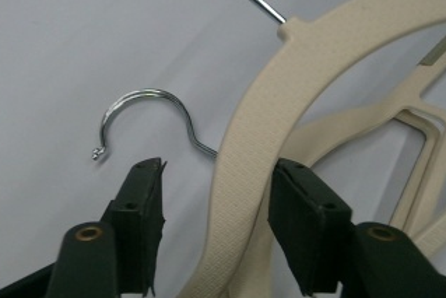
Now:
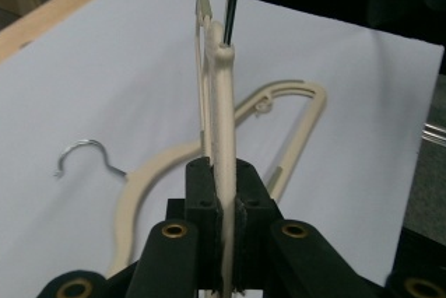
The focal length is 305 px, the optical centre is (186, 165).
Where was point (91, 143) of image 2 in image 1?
[160, 97]
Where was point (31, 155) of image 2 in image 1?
[49, 117]
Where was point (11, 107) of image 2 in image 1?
[14, 25]
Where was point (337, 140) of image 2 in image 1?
out of view
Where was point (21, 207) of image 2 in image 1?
[33, 223]
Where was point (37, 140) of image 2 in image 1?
[59, 88]
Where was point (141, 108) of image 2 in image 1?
[247, 35]
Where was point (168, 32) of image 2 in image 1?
out of view
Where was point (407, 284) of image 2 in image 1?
on the gripper
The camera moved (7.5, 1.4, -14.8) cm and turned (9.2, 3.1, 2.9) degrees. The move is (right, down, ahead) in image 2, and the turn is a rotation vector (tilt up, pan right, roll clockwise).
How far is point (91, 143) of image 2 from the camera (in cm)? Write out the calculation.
Same point in image 1: (160, 97)
Lens distortion: small
With the camera's turn undone = (160, 97) rotated by (-9.2, -3.1, -2.9) degrees = (142, 149)
Shift in x = 142 - 91 = 51 px
Pixels from centre = 142 - 186 = -44 px
Depth = (focal length * move right - pixels from centre * move ahead) / shift = (305 * 7.5 - (-44) * (-14.8)) / 51 = (2287.5 - 651.2) / 51 = 1636.3 / 51 = 32.1 cm
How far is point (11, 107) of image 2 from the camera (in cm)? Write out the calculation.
Same point in image 1: (14, 25)
Lens distortion: small
With the camera's turn undone = (14, 25) rotated by (-9.2, -3.1, -2.9) degrees = (-3, 86)
Shift in y = 86 - 107 = -21 px
Pixels from centre = 86 - 165 = -79 px
Depth = (focal length * move down - pixels from centre * move ahead) / shift = (305 * 1.4 - (-79) * (-14.8)) / (-21) = (427 - 1169.2) / (-21) = -742.2 / (-21) = 35.3 cm
